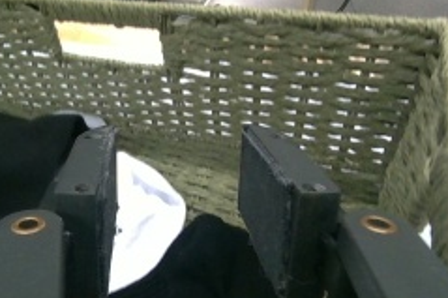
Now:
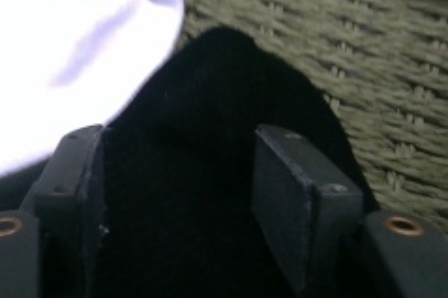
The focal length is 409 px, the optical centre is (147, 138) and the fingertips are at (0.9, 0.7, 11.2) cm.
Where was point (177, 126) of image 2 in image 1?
[188, 270]
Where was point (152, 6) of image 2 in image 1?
[168, 206]
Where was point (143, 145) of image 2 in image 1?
[169, 281]
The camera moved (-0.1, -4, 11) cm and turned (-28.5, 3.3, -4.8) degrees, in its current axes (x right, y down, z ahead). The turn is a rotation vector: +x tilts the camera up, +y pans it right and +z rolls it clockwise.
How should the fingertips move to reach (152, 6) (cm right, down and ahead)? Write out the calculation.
Same point in image 1: (168, 206)
Lens distortion: small
Corrected for the turn = (168, 206) rotated by (28.5, -3.3, 4.8) degrees = (147, -2)
Disparity in y = -2 - 6 = -8 px, too small to triangulate
Depth ≈ 14.2 cm
Right of the camera = (x - centre x) × depth / focal length = (152 - 147) × 14.2 / 409 = 0.2 cm
Down from the camera = (y - centre y) × depth / focal length = (6 - 138) × 14.2 / 409 = -4.6 cm
Offset = (right, down, depth) - fingertips = (0.2, -4.6, 14.2) - (0.9, 0.7, 11.2) = (-0.7, -5.3, 3.0) cm
Between the fingers? no
